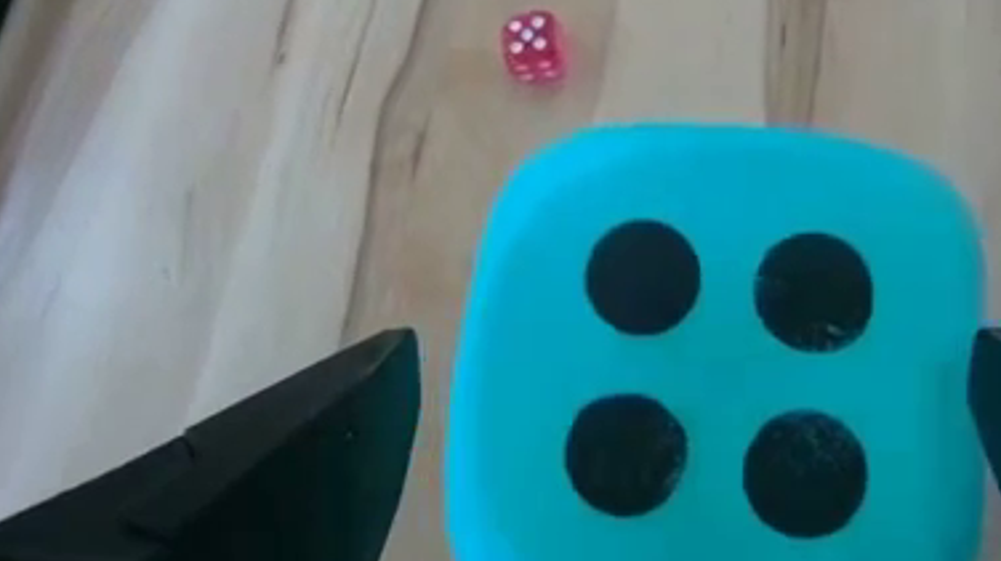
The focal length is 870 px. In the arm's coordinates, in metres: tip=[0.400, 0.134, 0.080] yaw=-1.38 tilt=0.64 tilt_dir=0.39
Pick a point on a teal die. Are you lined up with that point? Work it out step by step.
Teal die: pixel (714, 397)
Going straight down, the gripper lands at: (708, 370)
Error right in the picture ≈ 0.001 m
Error up in the picture ≈ -0.003 m
Picture right, in the arm's axes = (cos(yaw), sin(yaw)) = (cos(-1.38), sin(-1.38)) = (0.190, -0.982)
Picture up, in the arm's axes = (-sin(yaw), cos(yaw)) = (0.982, 0.190)
Move = error right · picture right + error up · picture up = 0.001 · (0.190, -0.982) + (-0.003) · (0.982, 0.190) = (-0.003, -0.002) m
Goal = tip + move = (0.400, 0.134) + (-0.003, -0.002) = (0.397, 0.132) m
Distance to move = √((-0.003)² + (-0.002)²) = 0.004 m
Lined up (within 0.02 m)? 0.004 < 0.02, so yes
